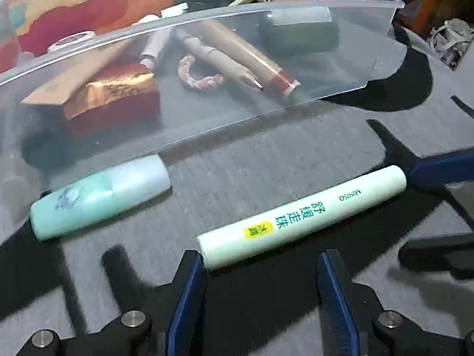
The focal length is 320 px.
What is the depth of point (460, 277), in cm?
10.0
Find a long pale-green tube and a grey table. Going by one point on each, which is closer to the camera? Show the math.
Long pale-green tube: pixel (301, 217), depth ≈ 13.1 cm
Grey table: pixel (3, 300), depth ≈ 10.1 cm
Compare the depths: 10.1 < 13.1
Closer to the camera: grey table
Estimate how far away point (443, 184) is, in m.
0.16
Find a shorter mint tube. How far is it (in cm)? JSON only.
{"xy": [100, 198], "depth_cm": 13.0}
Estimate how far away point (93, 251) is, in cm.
12.5
